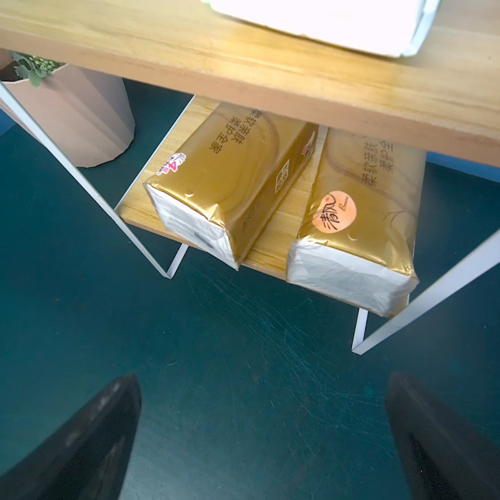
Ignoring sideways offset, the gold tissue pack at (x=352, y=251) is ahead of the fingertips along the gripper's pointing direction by 92 mm.
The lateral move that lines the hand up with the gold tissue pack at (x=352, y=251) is 58 mm right.
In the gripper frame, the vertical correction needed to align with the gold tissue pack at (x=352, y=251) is 4 mm up.
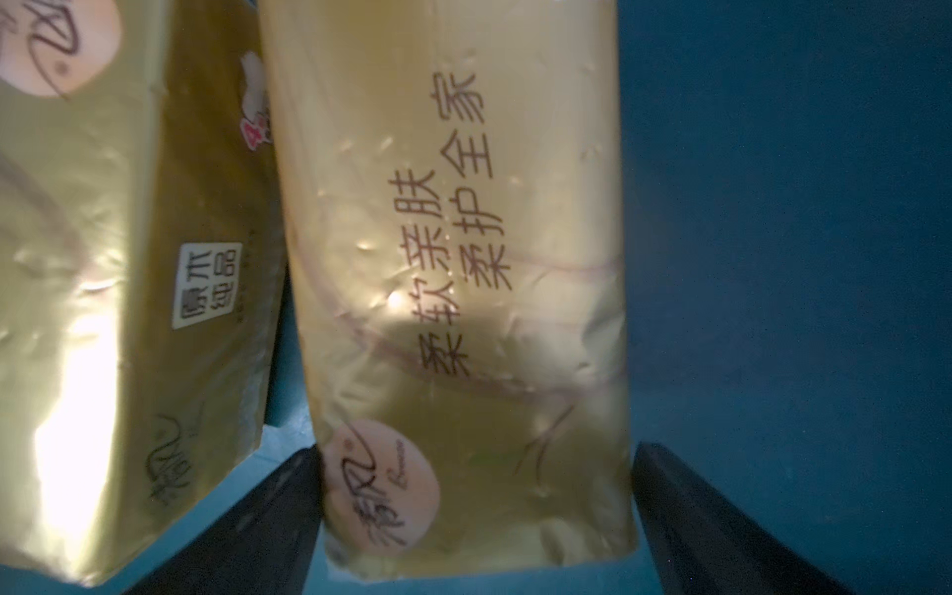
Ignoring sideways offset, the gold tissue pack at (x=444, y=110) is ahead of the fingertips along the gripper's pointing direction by 18 mm.
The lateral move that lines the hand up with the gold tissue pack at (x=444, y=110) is 7 mm left.
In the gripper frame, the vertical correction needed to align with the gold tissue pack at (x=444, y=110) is 87 mm up.
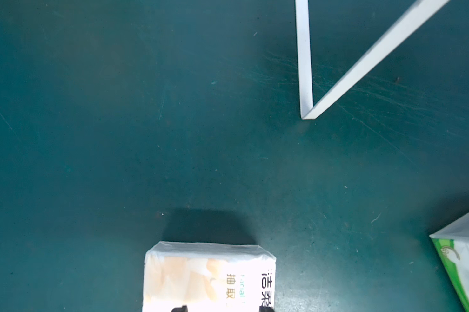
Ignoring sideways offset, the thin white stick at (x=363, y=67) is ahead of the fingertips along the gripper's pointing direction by 74 mm.
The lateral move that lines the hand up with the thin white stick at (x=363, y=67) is 79 mm right.
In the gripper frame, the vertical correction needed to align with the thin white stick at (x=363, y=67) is 89 mm up.
